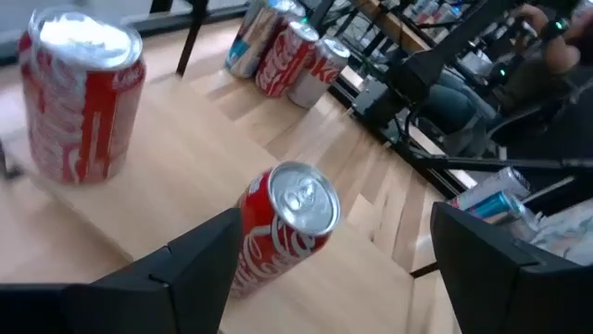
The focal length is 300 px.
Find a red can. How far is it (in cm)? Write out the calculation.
Location: (288, 223)
Edge pixels: (247, 187), (297, 264)
Size in the image = √((297 − 247)² + (264 − 187)²) = 92 px
Real size ≈ 6.0 cm
Distance = focal length × real size ÷ size in the image = 300 × 6.0 ÷ 92 = 19.6 cm
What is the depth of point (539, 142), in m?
2.71
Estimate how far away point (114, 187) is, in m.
0.26
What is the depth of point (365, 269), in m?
0.36
